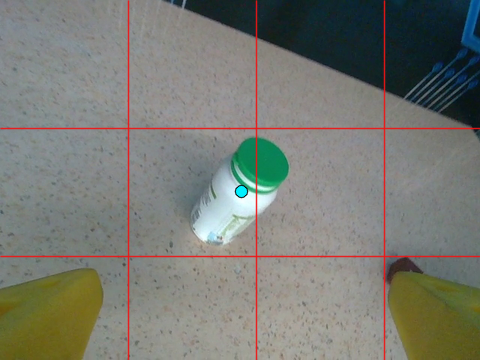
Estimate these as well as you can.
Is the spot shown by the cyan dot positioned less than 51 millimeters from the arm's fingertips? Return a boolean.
False
